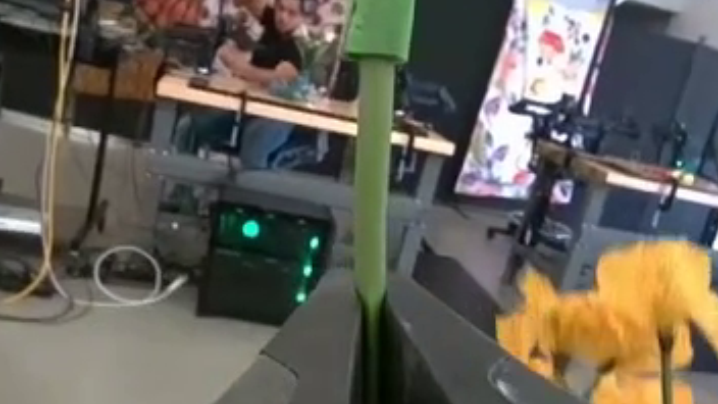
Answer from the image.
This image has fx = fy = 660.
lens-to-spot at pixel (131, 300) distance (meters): 2.53
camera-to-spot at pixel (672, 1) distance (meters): 3.42
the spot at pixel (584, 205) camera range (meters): 3.16
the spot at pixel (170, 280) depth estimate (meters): 2.73
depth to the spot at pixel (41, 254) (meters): 2.56
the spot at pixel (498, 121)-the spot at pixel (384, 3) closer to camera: spot at pixel (384, 3)
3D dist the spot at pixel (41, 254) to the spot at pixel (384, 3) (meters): 2.79
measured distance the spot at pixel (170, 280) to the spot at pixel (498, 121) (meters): 2.12
